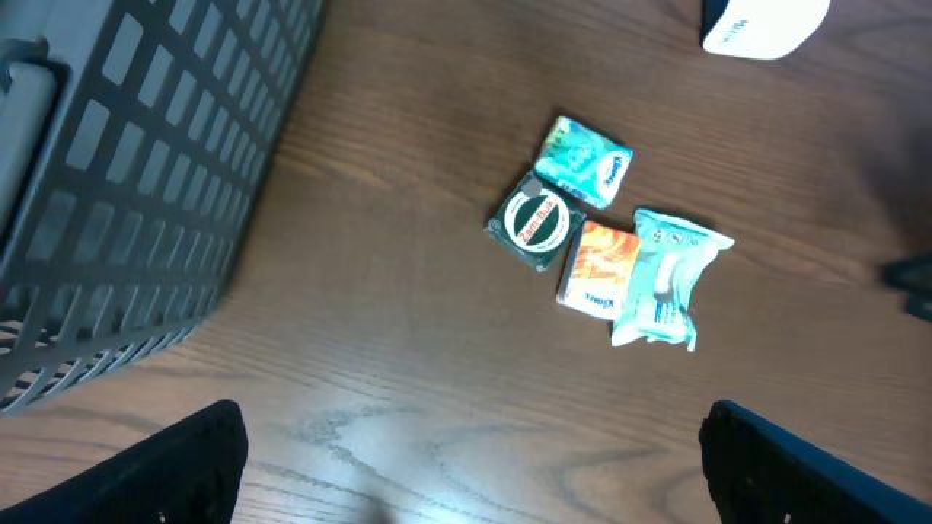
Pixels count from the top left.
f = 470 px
Q1. Suppose a toy car drives from the pale mint soft plastic packet at (x=680, y=246) straight to the photo's left side. Does it have to cross the middle of the photo?
(a) no (b) yes
A1. (b)

Q2. Suppose the green packet at (x=535, y=223) leans over sideways onto the pale mint soft plastic packet at (x=680, y=246). Which side of the green packet at (x=535, y=223) should be propped, left or right, camera's view?
(a) right (b) left
A2. (a)

